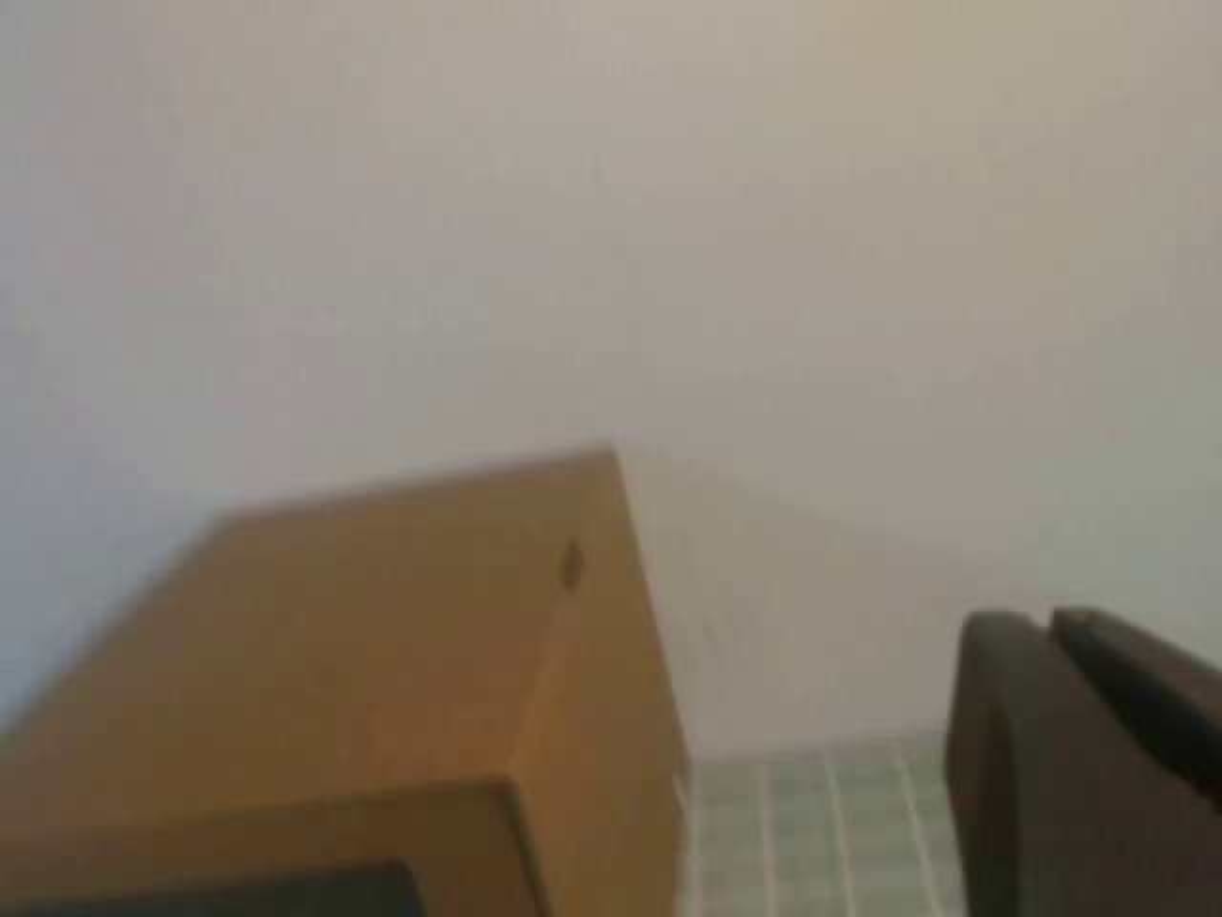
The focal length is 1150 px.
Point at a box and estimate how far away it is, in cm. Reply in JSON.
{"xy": [413, 677], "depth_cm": 49.1}
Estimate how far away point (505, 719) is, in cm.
44.1
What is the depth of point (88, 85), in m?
0.648
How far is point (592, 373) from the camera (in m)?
0.710
